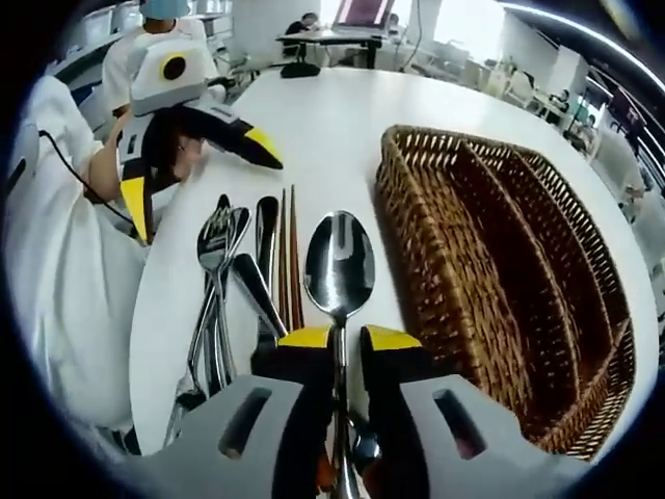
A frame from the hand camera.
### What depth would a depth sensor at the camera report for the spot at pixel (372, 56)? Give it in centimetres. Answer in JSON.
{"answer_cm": 63.6}

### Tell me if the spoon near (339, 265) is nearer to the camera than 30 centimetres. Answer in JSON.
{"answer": true}

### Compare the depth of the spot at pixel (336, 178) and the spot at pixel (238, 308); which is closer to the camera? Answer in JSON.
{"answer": "spot at pixel (238, 308)"}

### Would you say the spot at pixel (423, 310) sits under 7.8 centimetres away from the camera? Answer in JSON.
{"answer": false}

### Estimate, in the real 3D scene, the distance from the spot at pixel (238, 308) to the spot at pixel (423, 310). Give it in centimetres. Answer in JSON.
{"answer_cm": 11.6}

